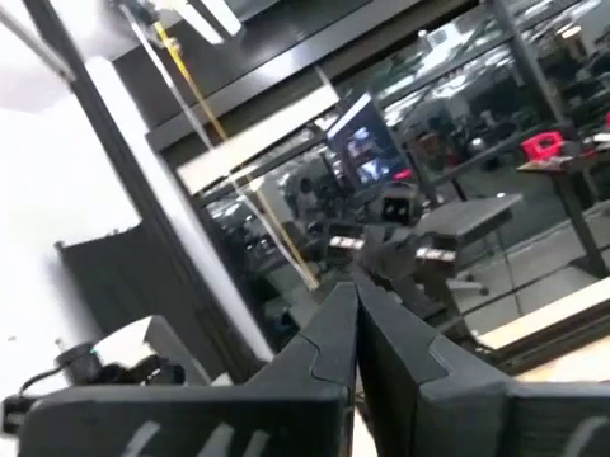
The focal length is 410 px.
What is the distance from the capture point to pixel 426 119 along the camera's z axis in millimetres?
3595

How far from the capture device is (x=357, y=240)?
57.5 cm

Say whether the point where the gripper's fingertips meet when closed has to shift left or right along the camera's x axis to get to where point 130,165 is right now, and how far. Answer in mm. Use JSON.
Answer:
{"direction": "left", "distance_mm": 319}

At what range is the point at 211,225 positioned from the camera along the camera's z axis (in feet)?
12.571

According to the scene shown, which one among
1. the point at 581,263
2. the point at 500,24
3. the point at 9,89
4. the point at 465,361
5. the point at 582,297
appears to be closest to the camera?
the point at 465,361

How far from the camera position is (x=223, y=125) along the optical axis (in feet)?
11.925

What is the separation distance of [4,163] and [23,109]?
550 millimetres

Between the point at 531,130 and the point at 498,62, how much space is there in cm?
64.0

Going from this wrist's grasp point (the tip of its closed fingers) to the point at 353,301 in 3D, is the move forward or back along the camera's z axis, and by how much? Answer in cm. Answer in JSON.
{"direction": "back", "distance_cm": 1.7}

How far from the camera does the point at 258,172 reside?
3.681 m

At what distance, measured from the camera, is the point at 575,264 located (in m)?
2.746

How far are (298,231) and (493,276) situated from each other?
5.524 feet

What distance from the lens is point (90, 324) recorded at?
3106mm

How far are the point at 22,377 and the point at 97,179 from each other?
5.354 feet

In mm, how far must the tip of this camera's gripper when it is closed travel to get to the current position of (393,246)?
448

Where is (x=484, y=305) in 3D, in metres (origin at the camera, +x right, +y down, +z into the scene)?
(1.293, 0.551, 2.899)

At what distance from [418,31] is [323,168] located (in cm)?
137.1

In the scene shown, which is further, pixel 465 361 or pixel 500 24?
pixel 500 24

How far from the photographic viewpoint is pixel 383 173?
140.4 centimetres

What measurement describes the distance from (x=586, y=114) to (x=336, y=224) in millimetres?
3735

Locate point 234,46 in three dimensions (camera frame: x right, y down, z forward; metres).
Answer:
(-0.583, -1.516, 3.432)

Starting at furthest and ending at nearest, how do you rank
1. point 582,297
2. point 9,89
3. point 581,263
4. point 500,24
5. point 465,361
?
1. point 500,24
2. point 9,89
3. point 581,263
4. point 582,297
5. point 465,361

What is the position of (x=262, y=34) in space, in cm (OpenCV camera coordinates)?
(-34.7, -159.3, 338.4)

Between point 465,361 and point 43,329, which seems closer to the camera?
point 465,361

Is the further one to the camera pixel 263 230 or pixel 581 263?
pixel 263 230

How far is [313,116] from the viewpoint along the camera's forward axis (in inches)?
138.37

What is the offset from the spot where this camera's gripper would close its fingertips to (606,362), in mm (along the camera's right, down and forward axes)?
(452, 189, 504)
